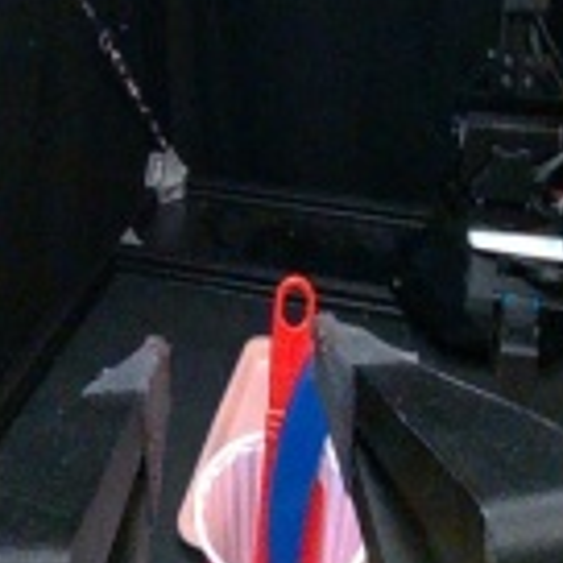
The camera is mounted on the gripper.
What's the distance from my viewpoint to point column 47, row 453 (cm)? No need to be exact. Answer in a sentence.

Point column 47, row 453 is at a depth of 9 cm.

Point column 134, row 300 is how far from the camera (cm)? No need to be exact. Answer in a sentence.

In camera coordinates, point column 134, row 300 has a depth of 75 cm.

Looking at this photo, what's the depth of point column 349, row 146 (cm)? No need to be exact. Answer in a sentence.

The camera sees point column 349, row 146 at a depth of 86 cm.

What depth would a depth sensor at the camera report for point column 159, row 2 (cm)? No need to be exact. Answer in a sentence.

The distance from the camera to point column 159, row 2 is 84 cm.

